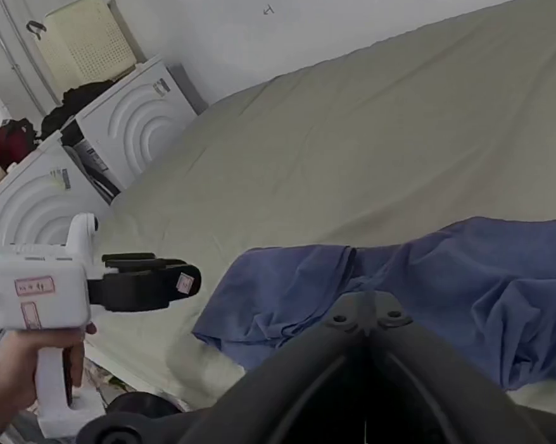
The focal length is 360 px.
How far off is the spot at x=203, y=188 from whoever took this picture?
approximately 88.4 cm
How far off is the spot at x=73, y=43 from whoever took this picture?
approximately 143.9 cm
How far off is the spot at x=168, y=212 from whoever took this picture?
approximately 89.7 cm
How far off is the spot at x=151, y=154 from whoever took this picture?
approximately 154.1 cm
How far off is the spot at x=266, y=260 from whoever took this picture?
approximately 42.1 cm
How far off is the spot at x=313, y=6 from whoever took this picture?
approximately 118.9 cm
